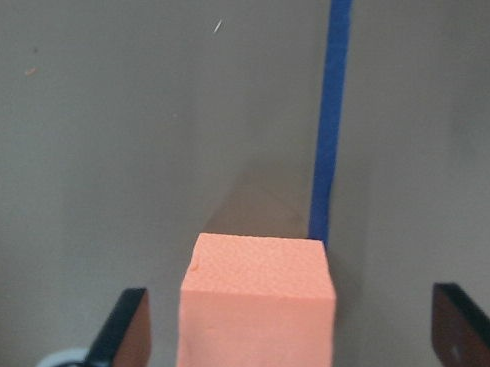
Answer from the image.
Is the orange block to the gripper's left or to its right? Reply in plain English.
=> Left.
